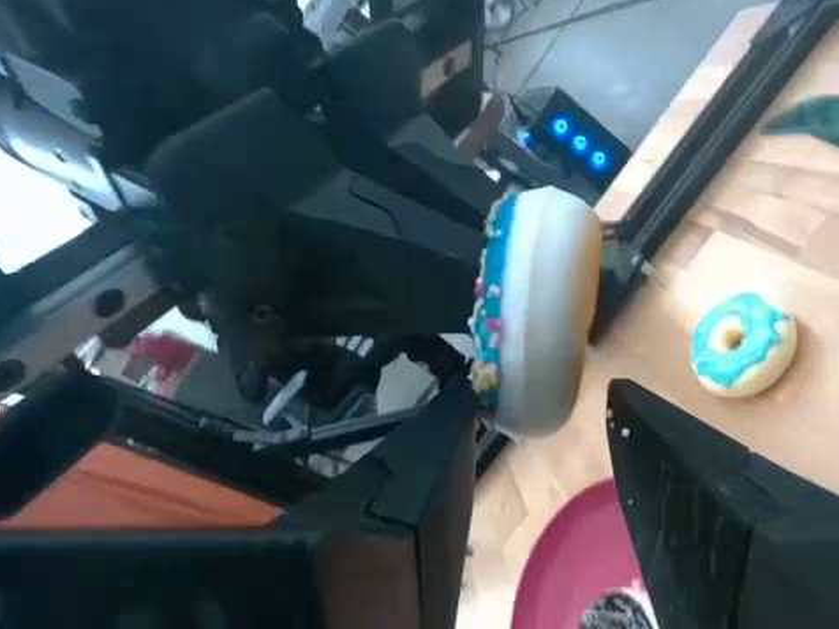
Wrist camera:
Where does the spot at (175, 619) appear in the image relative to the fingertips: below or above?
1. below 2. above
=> 1
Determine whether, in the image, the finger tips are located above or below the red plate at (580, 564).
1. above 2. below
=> 1
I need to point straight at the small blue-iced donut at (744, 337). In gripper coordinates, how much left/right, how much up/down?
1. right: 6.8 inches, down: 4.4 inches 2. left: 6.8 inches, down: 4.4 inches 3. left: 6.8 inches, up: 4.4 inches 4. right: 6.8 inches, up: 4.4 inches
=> 1
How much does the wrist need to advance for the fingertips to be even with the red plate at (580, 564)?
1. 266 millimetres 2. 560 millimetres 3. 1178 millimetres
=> 1
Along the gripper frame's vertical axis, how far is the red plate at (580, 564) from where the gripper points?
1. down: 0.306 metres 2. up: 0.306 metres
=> 1
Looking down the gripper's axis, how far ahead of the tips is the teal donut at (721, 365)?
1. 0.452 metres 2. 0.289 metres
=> 2
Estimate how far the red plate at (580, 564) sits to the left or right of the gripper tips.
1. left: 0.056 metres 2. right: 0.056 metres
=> 2
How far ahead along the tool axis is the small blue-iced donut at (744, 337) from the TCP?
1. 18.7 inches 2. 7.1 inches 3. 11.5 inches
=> 3
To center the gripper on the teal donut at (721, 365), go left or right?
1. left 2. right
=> 2
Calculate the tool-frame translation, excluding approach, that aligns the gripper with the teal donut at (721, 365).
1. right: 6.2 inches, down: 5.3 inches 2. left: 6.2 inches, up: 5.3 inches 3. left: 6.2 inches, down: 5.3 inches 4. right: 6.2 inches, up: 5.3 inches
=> 1
